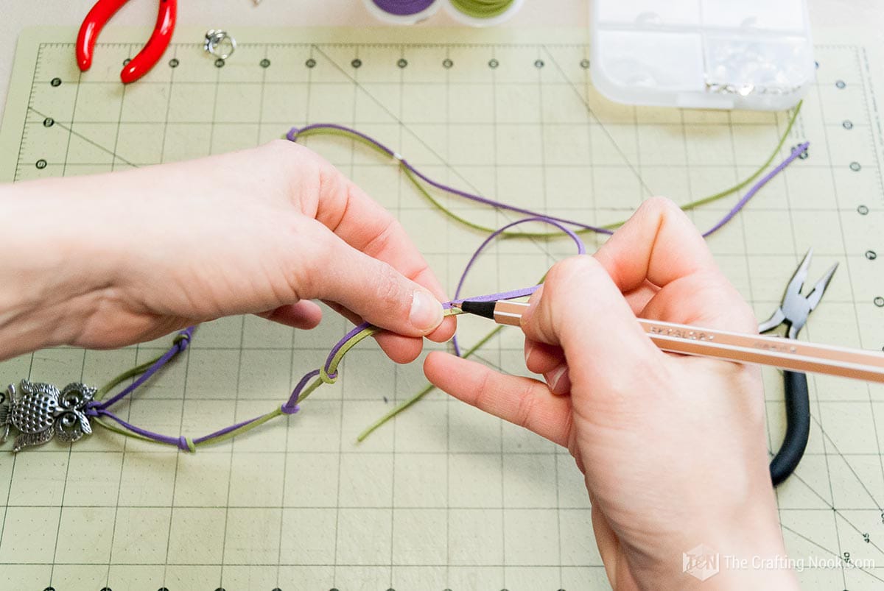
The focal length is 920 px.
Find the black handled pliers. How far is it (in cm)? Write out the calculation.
Location: (792, 379)
Opposite edges: (781, 481), (808, 250)
Span in pixels = √((808 - 781)² + (481 - 250)²) = 233 px
Physical span ≈ 11.4 cm
Depth = focal length × physical span / span in pixels = 920 × 11.4 / 233 = 45.0 cm
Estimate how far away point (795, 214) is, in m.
0.49
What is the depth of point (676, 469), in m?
0.34
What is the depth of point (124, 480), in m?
0.45
